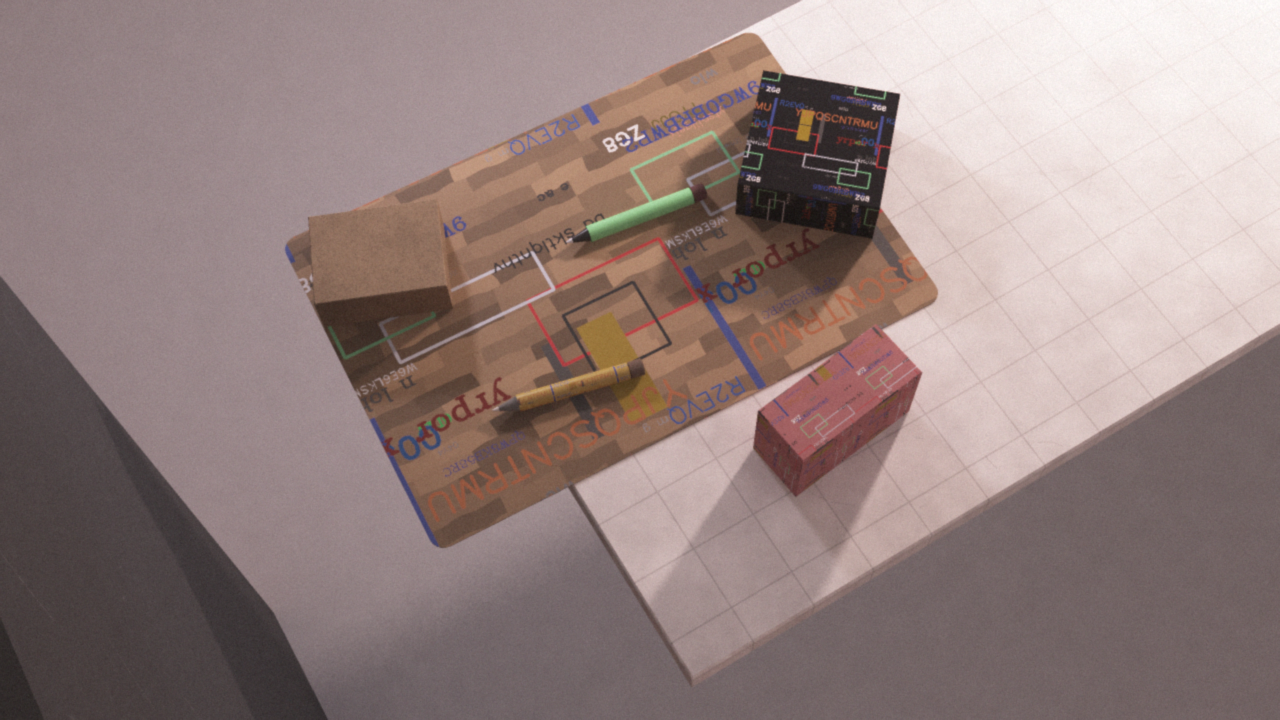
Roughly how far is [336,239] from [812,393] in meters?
0.43

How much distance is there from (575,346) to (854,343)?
0.802ft

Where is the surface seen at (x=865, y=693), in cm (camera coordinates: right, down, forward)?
(28.7, 42.5, 197.7)

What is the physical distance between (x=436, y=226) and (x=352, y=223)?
0.07 m

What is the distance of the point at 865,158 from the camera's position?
4.422ft

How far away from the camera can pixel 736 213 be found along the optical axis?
1.39 meters

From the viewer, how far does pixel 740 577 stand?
1243mm

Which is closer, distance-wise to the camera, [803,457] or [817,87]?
[803,457]

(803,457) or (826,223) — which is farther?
(826,223)

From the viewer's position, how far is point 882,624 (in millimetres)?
2016

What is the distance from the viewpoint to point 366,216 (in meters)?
1.34

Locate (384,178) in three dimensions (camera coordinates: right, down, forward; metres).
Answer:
(-0.382, -0.272, 2.322)

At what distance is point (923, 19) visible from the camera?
1.48m

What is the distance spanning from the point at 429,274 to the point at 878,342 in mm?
381

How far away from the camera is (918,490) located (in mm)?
1273

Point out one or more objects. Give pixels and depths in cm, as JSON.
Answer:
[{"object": "marker", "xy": [574, 386], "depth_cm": 130.1}]

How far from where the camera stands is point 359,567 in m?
2.06

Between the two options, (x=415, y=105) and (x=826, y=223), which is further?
(x=415, y=105)
